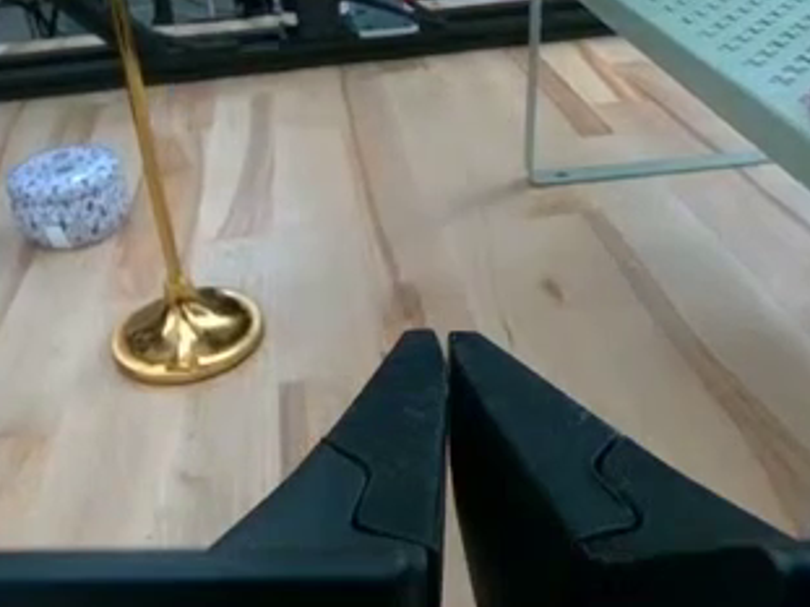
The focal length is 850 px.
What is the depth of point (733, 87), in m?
0.228
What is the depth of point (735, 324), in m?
0.364
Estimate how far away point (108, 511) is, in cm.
29.4
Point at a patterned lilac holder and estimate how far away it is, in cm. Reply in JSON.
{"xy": [66, 188], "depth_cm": 44.1}
